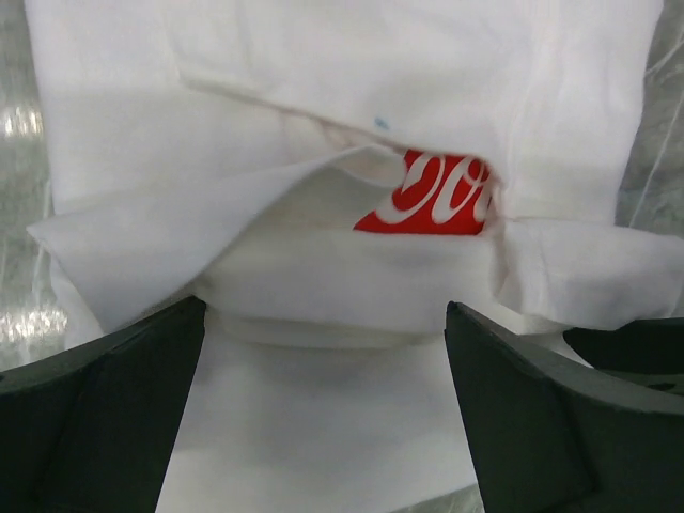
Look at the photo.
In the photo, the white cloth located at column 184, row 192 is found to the left of the gripper.
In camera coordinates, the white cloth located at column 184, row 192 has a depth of 13.5 centimeters.
